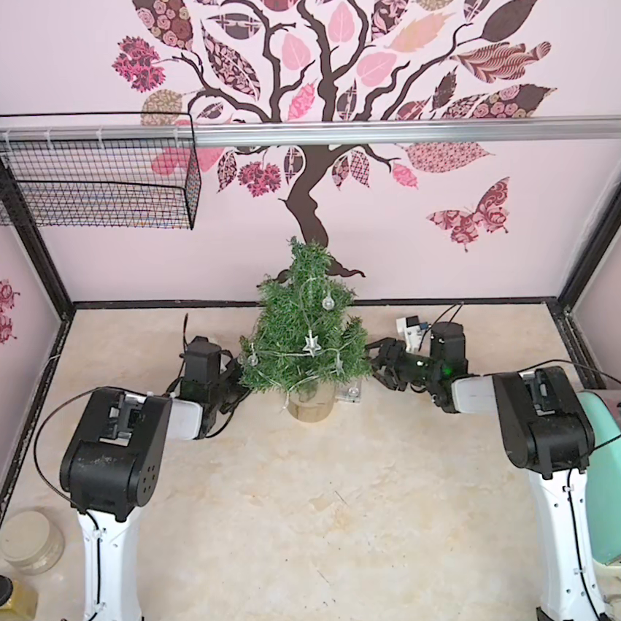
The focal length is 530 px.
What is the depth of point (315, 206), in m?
1.10
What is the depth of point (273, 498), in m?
0.94
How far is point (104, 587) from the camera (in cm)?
61.3
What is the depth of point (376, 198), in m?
1.09
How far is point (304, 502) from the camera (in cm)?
92.6
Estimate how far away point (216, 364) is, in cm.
88.6
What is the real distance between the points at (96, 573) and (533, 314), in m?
1.05
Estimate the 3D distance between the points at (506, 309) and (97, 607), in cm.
102.6
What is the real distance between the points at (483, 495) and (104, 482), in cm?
66.5
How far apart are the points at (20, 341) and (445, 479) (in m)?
0.88
